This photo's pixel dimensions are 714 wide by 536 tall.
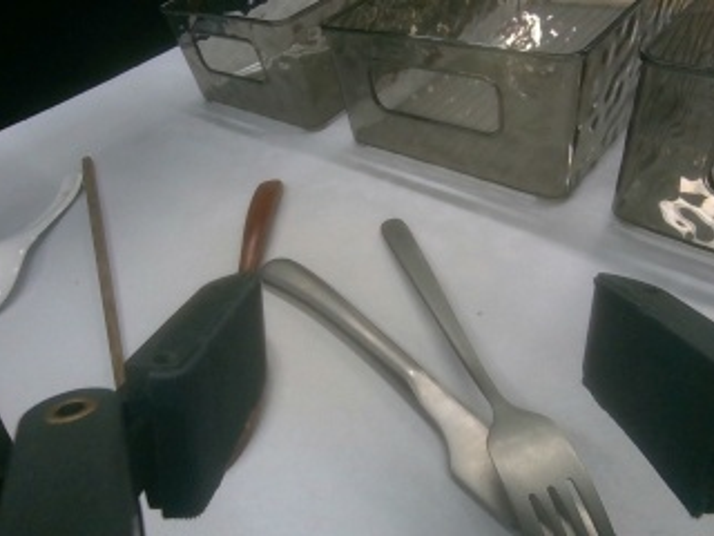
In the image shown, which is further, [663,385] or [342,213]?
[342,213]

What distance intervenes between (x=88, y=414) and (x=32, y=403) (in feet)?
0.664

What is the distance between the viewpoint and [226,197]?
12.33 inches

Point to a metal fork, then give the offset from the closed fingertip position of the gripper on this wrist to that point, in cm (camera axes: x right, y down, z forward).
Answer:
(478, 378), offset (3.2, 3.6, 7.2)

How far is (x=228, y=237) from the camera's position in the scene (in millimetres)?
283

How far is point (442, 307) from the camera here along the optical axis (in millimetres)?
212

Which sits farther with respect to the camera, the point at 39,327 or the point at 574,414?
the point at 39,327

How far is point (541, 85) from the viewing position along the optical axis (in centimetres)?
20.7

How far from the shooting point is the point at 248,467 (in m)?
0.182

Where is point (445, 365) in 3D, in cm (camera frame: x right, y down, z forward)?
(3.6, 3.9, 19.4)

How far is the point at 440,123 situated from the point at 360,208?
64 millimetres

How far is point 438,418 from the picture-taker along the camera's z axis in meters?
0.175

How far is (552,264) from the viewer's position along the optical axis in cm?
21.7

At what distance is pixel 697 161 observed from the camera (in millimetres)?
179

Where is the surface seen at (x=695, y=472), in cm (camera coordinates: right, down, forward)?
(5.1, 3.1, 7.0)

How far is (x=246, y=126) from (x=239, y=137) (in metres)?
0.016

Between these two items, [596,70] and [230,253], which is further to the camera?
[230,253]

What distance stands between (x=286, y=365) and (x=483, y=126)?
15.1 centimetres
